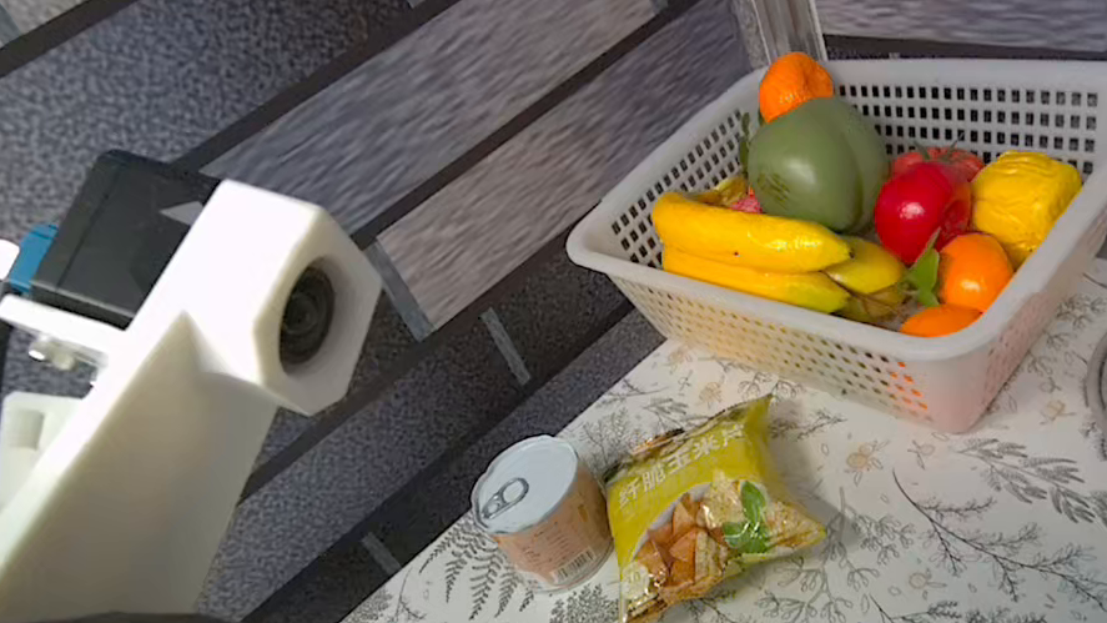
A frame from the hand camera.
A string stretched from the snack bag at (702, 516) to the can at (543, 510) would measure 98mm.
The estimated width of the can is 71mm.
